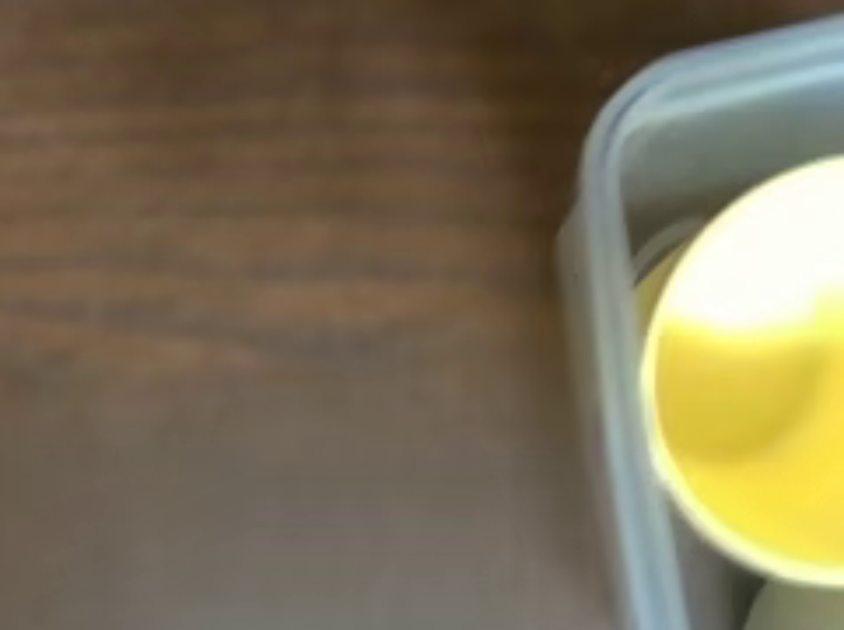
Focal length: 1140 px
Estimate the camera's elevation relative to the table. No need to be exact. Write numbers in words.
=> thirty centimetres
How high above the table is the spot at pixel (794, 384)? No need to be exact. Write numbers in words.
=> two centimetres
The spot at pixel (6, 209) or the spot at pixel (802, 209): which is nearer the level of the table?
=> the spot at pixel (6, 209)
